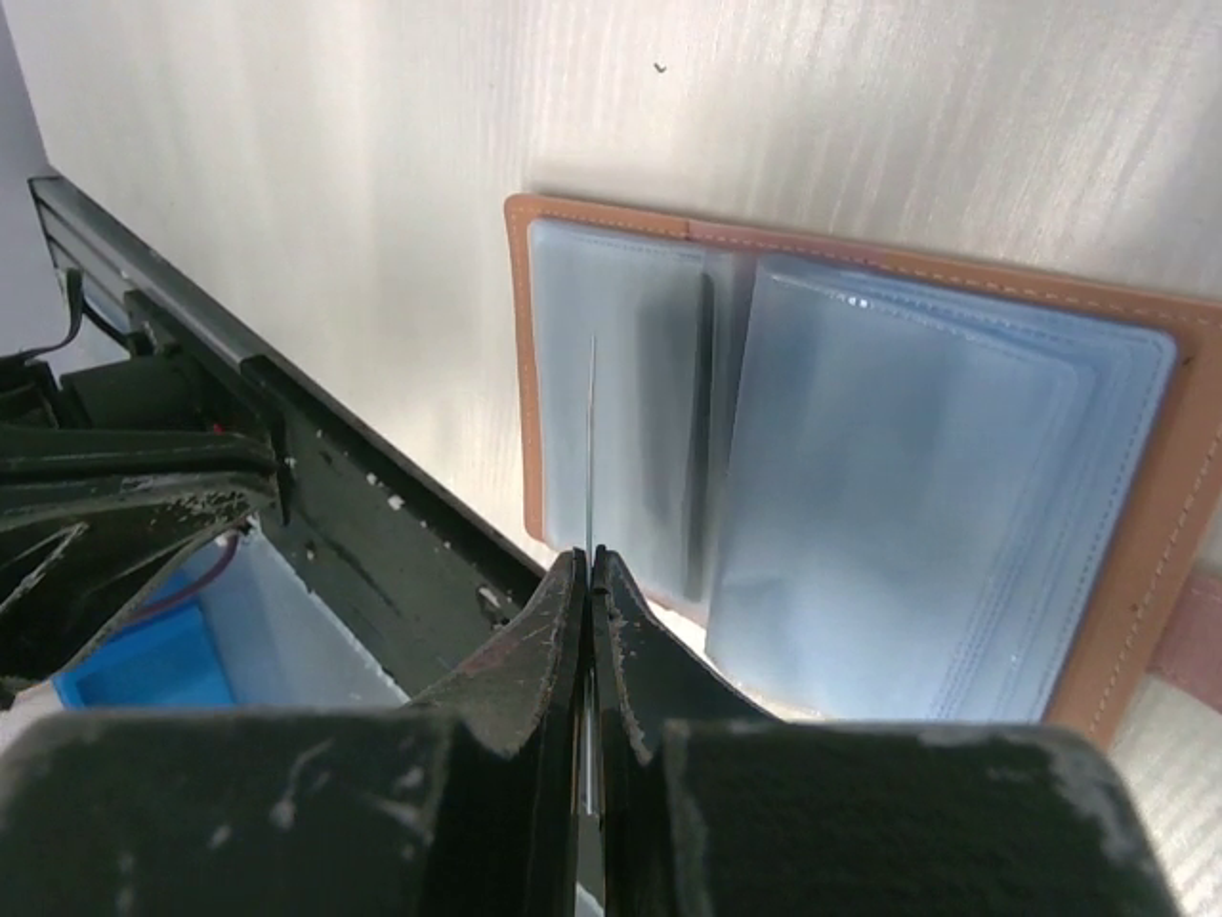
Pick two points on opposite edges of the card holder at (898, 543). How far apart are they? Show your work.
Physical size ≈ 7.0 cm
Opposite edges: (729, 470), (1098, 545)
Apparent size = √((1098 − 729)² + (545 − 470)²) = 377 px
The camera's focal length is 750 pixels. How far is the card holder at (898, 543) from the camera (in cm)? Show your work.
Distance = focal length × physical size ÷ apparent size = 750 × 7.0 ÷ 377 = 13.9 cm
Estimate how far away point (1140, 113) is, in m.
0.10
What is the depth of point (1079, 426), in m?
0.11
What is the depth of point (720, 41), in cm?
14.2
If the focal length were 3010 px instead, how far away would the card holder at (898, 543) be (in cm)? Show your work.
Distance = focal length × physical size ÷ apparent size = 3010 × 7.0 ÷ 377 = 55.9 cm
